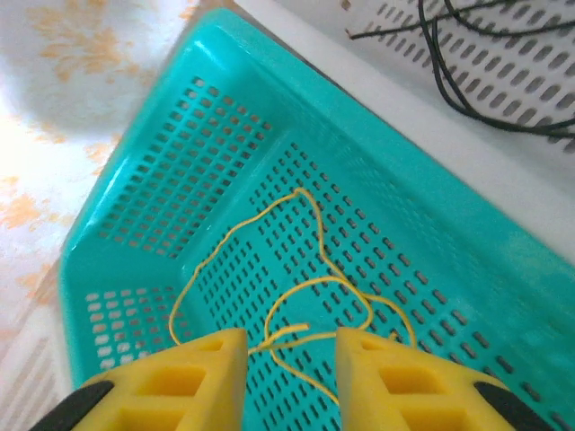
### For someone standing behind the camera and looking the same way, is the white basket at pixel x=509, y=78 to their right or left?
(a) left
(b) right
(b)

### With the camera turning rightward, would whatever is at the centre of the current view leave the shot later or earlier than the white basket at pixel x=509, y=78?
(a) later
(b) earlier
(b)

